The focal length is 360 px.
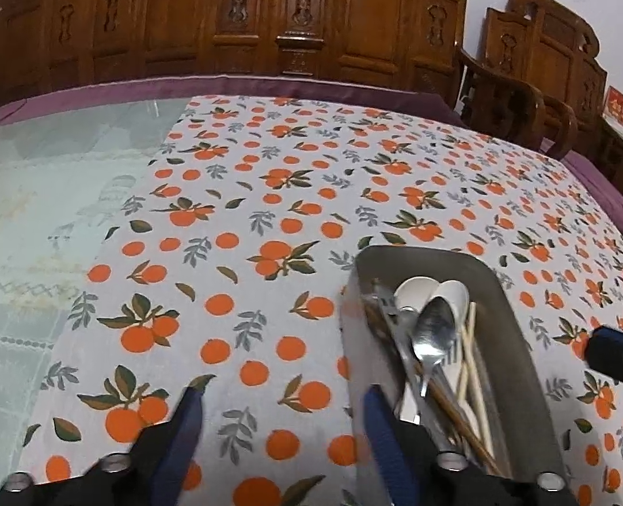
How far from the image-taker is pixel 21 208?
1.119ft

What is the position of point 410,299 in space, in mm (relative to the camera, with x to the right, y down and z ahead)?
(74, 33, 255)

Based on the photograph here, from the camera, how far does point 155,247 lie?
304mm

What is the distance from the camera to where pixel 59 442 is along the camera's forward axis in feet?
0.54

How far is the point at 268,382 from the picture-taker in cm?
22.5

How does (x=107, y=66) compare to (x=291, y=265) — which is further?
(x=107, y=66)

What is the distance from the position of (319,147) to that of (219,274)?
27.3cm

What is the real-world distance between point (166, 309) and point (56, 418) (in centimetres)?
12.1

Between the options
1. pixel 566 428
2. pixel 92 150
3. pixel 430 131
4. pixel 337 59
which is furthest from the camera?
pixel 337 59

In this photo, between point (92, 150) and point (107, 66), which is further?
point (107, 66)

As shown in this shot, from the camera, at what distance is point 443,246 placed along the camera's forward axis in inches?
14.06

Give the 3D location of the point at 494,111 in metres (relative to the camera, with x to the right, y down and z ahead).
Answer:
(0.548, -0.439, 0.906)

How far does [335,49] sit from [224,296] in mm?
1156

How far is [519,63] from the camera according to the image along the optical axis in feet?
3.70

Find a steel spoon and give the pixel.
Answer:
(433, 330)

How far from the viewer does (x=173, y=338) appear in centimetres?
24.0

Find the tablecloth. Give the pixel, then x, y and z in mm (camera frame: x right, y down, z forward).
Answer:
[285, 212], at (-26, -42, 363)

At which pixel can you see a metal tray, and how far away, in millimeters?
[523, 351], 212 millimeters

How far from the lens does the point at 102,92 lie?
0.98m

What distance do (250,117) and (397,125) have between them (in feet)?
0.85
